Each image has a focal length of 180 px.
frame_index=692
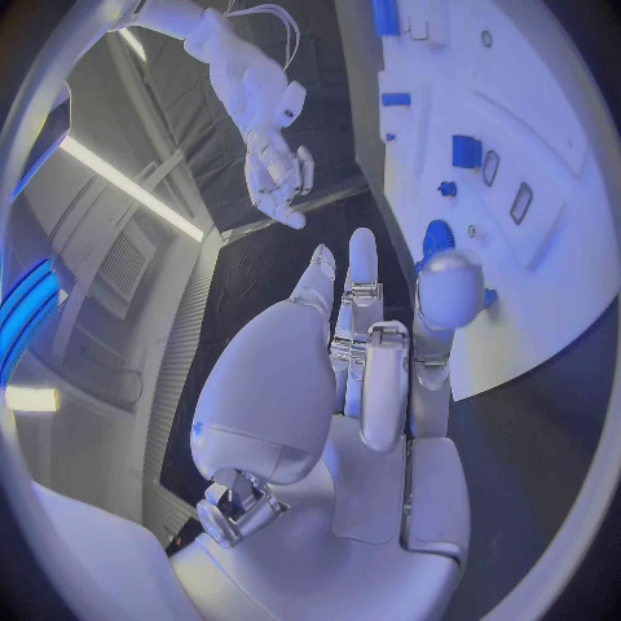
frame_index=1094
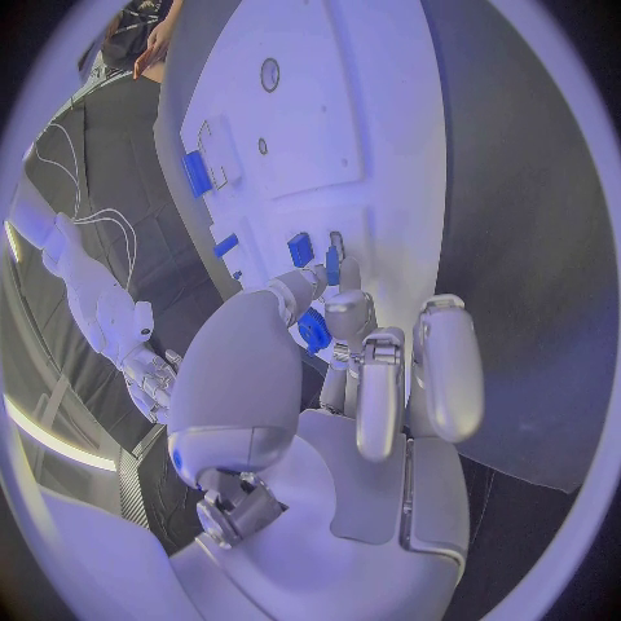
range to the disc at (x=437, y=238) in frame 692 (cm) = 18
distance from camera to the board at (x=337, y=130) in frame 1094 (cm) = 8
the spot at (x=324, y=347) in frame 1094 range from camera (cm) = 24
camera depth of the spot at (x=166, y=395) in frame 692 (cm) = 95
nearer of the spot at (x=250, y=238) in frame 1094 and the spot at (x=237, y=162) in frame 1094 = spot at (x=237, y=162) in frame 1094
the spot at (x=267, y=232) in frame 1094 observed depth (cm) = 20
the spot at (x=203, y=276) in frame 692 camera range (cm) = 133
